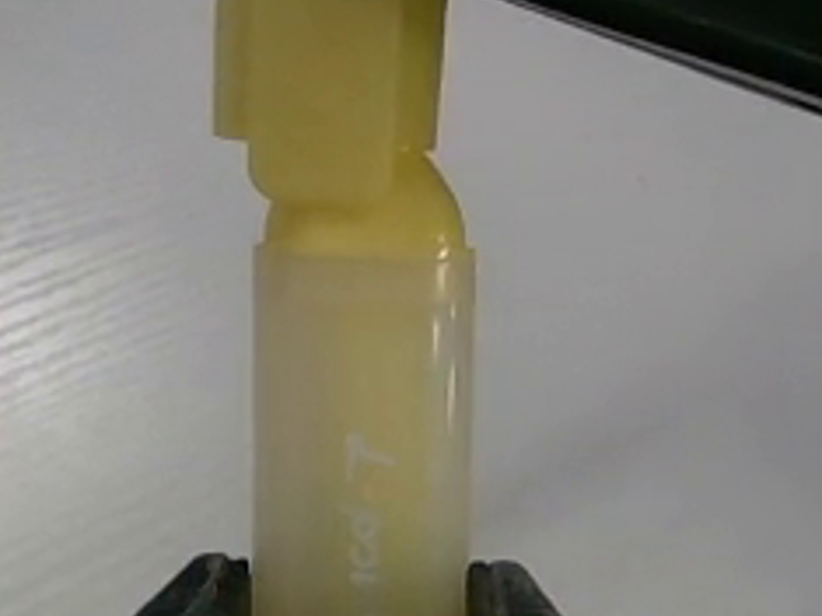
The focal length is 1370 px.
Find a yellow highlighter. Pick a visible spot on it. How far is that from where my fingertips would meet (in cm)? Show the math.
Where the fingertips would meet: at (358, 585), depth ≈ 14.9 cm
Yellow highlighter: at (327, 33), depth ≈ 13.1 cm
Forward = object depth - fingertip depth = 13.1 - 14.9 = -1.8 cm
Right of the fingertips ≈ -0.2 cm
Down from the fingertips ≈ -5.5 cm
Distance = √(forward² + right² + down²) = √((-1.8)² + (-0.2)² + (-5.5)²) = 5.8 cm
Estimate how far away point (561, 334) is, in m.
0.397
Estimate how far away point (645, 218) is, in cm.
43.7
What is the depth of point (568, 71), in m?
0.441
